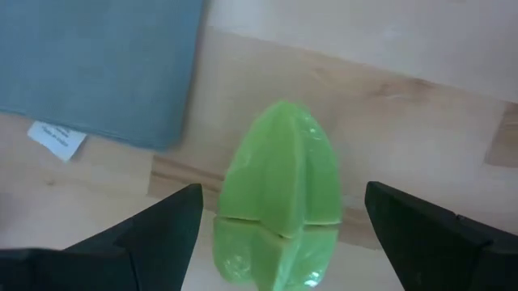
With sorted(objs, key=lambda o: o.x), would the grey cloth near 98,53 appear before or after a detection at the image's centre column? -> before
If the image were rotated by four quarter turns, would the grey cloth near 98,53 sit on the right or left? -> left
